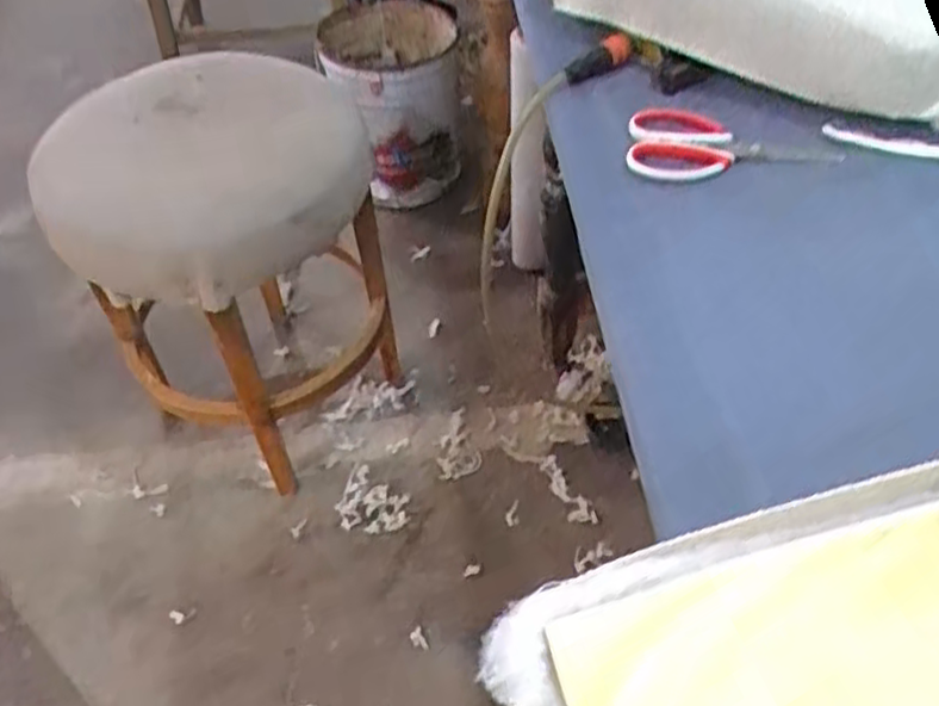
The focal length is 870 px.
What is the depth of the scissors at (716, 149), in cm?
80.6
